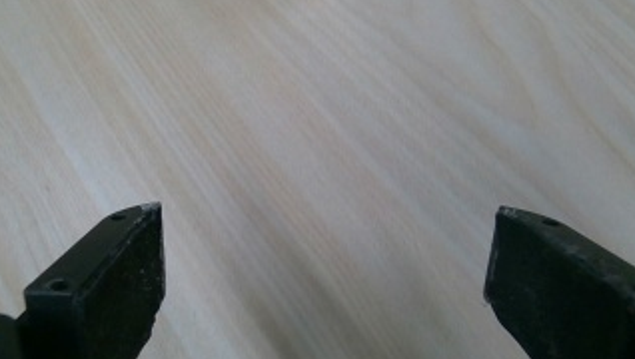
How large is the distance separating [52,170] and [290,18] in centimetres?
10.1

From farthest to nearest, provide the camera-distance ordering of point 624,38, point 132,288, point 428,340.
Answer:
point 624,38, point 428,340, point 132,288

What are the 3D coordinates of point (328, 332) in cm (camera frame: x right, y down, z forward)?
(0.3, 4.6, 13.0)

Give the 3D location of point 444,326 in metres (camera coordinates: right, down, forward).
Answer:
(0.037, 0.043, 0.130)

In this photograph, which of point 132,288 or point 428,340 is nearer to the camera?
point 132,288

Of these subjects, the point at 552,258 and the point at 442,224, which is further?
the point at 442,224

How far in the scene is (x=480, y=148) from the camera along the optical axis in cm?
14.4

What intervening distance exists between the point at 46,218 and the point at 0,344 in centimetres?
10.2

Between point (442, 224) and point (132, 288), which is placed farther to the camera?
point (442, 224)

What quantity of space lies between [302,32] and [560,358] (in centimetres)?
12.5

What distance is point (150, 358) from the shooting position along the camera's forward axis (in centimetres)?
12.9

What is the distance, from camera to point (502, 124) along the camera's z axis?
14.6 centimetres

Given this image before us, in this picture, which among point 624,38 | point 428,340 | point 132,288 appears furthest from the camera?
point 624,38

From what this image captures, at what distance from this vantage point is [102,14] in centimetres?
16.3

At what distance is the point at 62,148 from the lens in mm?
149

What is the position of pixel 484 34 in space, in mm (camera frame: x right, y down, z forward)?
(57, -49, 155)

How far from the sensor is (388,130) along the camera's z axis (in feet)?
0.480

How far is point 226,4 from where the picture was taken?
0.531 ft

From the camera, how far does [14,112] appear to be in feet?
0.504

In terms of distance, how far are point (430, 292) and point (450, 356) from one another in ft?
0.061

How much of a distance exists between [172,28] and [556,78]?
0.135 metres

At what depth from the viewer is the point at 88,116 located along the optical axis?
152 millimetres
